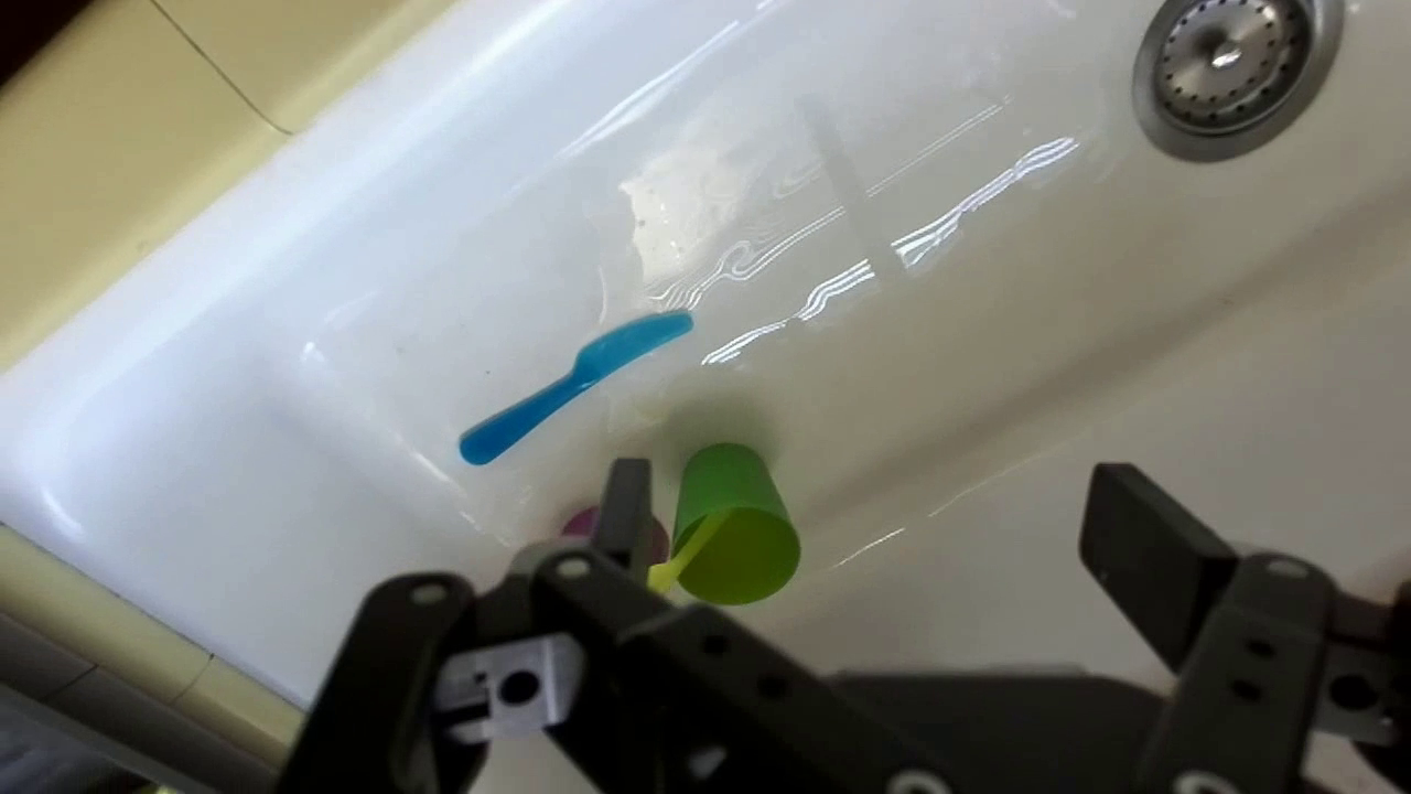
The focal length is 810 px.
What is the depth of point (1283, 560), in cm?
11.6
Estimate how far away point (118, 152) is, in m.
0.239
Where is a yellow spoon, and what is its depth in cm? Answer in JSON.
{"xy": [674, 566], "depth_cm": 46.6}
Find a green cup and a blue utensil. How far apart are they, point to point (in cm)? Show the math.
Green cup: pixel (742, 566), depth ~ 50.7 cm
Blue utensil: pixel (648, 332), depth ~ 48.6 cm
Difference in the image plane ~ 15.6 cm
Depth difference = 50.7 - 48.6 = 2.1 cm
Distance = sqrt(difference in the image plane**2 + depth difference**2) = sqrt(15.6**2 + 2.1**2) = 15.7 cm
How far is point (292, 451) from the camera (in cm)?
45.9
